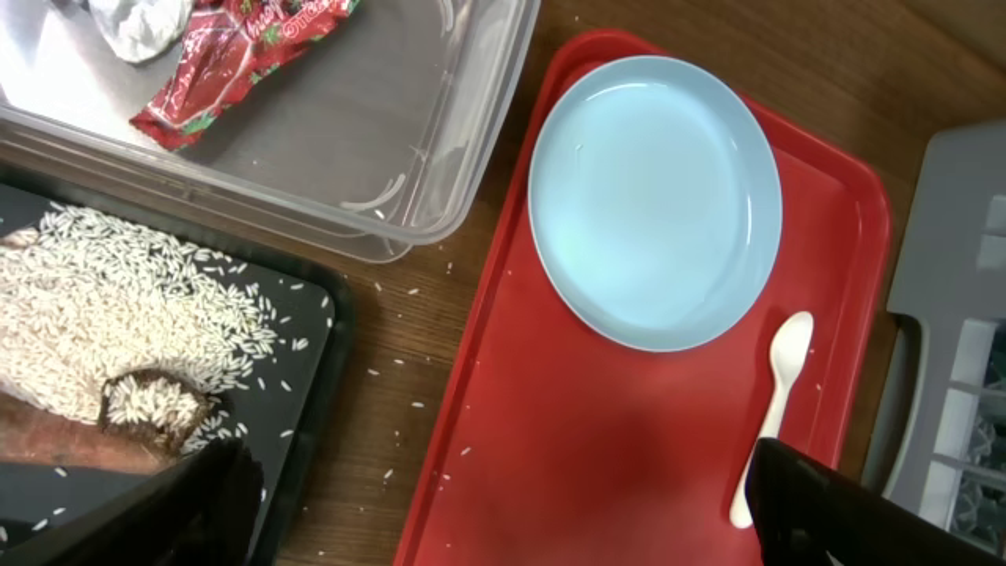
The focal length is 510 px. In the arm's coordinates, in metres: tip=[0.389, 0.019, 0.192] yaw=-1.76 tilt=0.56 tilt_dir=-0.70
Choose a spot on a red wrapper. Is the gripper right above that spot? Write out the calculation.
Red wrapper: pixel (245, 36)
Spot straight below the gripper: (397, 352)
Error right in the image ~ -0.077 m
Error up in the image ~ 0.159 m
Image right, in the arm's axes = (cos(yaw), sin(yaw)) = (cos(-1.76), sin(-1.76)) = (-0.188, -0.982)
Image up, in the arm's axes = (-sin(yaw), cos(yaw)) = (0.982, -0.188)
Move = error right * image right + error up * image up = -0.077 * (-0.188, -0.982) + 0.159 * (0.982, -0.188) = (0.171, 0.046) m
Target = tip + move = (0.389, 0.019) + (0.171, 0.046) = (0.560, 0.065) m
Length of the move = sqrt(0.171**2 + 0.046**2) = 0.177 m
Lined up (within 0.02 m)? 0.177 >= 0.02, so no
